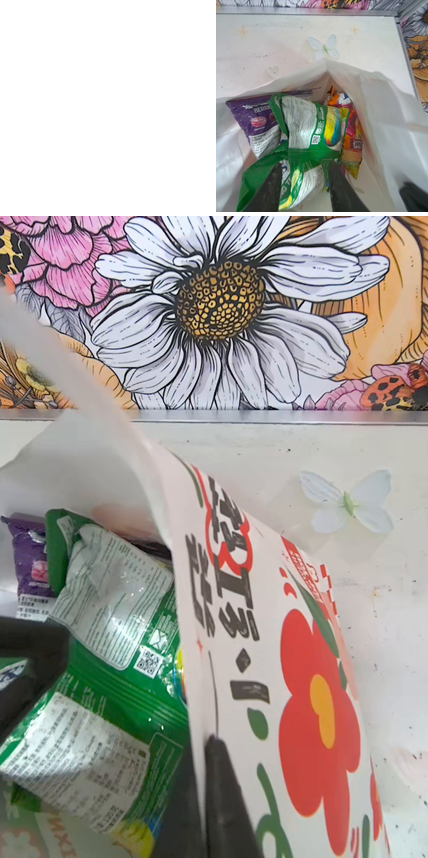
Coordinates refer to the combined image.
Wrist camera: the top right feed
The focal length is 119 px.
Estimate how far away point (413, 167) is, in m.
0.081
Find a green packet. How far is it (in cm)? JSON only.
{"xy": [306, 124], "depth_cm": 13.9}
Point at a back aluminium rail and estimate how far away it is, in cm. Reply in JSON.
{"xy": [269, 10], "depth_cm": 38.2}
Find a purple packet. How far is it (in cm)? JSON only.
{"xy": [258, 119], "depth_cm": 13.1}
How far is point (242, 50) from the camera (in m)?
0.335
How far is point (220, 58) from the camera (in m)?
0.319
